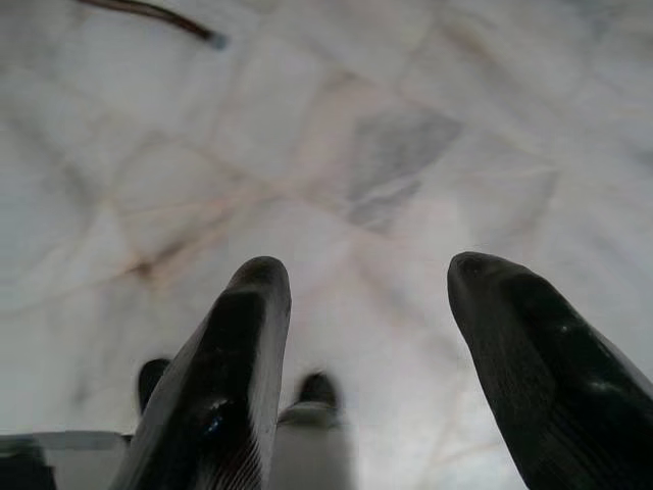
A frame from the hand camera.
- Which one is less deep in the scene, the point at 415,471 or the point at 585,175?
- The point at 415,471
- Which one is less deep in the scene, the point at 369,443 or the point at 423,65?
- The point at 369,443
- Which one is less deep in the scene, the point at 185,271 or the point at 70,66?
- The point at 185,271
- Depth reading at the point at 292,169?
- 74.2 centimeters
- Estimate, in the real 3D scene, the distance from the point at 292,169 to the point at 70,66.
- 50.9 centimeters
